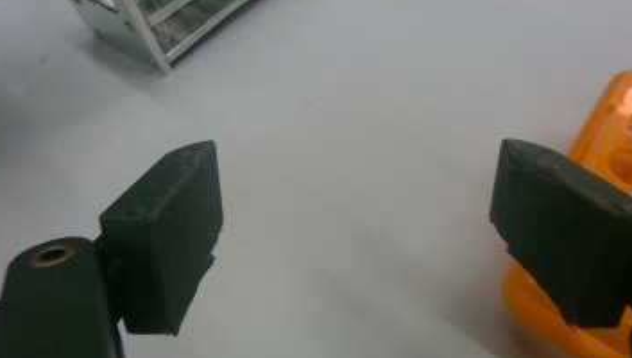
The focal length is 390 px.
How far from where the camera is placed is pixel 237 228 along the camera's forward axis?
0.675 ft

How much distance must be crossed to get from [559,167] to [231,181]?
17.5 centimetres

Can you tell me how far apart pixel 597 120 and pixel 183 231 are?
6.50 inches

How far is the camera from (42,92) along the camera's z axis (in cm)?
29.7

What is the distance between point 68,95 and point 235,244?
192 mm

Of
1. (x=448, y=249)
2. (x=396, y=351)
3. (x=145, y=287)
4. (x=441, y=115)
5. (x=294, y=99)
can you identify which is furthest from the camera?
(x=294, y=99)

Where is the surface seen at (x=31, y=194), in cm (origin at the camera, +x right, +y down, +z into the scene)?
(-17.2, 0.9, 23.9)

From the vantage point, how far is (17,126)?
0.277 m

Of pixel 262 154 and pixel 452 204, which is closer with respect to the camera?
pixel 452 204

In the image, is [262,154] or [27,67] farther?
[27,67]

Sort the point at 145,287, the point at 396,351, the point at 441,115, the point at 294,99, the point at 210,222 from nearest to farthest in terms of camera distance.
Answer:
1. the point at 145,287
2. the point at 210,222
3. the point at 396,351
4. the point at 441,115
5. the point at 294,99

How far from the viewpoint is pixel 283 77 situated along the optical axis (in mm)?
269

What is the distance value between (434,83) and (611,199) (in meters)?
0.192

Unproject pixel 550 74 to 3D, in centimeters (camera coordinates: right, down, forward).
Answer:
(14.8, -6.6, 23.7)

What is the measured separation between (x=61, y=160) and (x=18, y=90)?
3.90 inches

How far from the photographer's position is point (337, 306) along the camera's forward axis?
0.575 ft

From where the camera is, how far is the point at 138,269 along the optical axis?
0.071m

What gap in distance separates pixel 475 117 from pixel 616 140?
8.5cm

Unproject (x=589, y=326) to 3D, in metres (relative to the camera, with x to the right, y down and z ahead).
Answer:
(0.053, 0.029, 0.074)

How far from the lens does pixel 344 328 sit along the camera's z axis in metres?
0.170

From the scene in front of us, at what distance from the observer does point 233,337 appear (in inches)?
6.88

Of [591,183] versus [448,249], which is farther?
[448,249]

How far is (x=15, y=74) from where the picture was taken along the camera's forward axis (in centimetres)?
31.5
